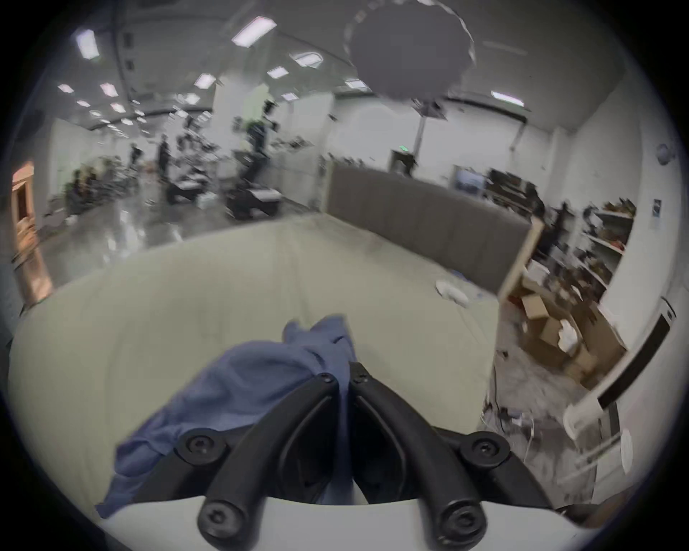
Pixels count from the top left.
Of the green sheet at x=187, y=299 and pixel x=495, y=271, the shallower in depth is the green sheet at x=187, y=299.
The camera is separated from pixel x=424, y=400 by 33 cm.
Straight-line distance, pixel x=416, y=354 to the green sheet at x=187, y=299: 59 cm.
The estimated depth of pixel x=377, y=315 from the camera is 54 cm.
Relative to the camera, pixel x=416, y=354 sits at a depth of 44 cm.
